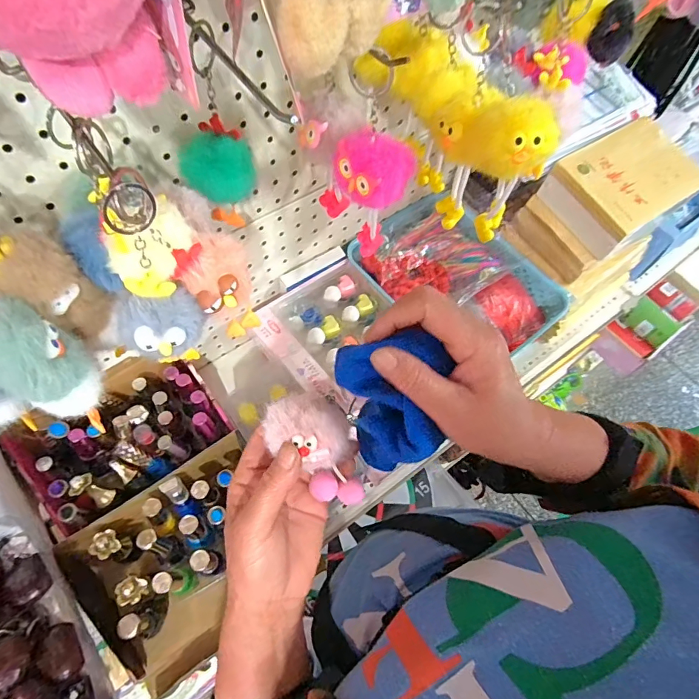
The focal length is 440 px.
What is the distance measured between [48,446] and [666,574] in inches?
23.17

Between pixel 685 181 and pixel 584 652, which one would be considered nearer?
pixel 584 652

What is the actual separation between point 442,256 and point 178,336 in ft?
1.501

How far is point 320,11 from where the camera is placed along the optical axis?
0.169 meters

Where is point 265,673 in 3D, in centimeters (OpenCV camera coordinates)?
(-5.6, 21.8, 27.3)

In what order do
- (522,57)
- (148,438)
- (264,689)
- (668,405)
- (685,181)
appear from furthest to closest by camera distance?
(668,405) > (685,181) > (148,438) > (522,57) > (264,689)

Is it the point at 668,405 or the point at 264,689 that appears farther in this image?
the point at 668,405

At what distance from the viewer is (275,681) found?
275 millimetres

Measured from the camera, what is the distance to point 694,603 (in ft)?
0.646

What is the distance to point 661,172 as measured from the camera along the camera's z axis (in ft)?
1.832

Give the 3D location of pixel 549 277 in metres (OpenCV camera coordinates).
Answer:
(0.278, -0.095, 0.619)

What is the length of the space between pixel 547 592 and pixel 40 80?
0.325 meters

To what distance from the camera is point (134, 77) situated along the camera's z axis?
0.176m

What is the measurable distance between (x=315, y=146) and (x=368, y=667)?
14.42 inches

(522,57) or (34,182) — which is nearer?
(34,182)

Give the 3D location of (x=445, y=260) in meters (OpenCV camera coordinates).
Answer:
(0.141, -0.125, 0.658)

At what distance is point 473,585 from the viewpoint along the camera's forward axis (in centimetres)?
26.0

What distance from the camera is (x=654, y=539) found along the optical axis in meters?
0.235

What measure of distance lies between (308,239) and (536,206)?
30.3 centimetres

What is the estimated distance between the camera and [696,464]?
29.9 cm

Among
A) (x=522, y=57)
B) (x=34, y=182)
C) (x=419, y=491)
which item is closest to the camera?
(x=34, y=182)

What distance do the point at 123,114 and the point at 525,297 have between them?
20.08 inches

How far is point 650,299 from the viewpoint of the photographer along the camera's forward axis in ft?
2.862
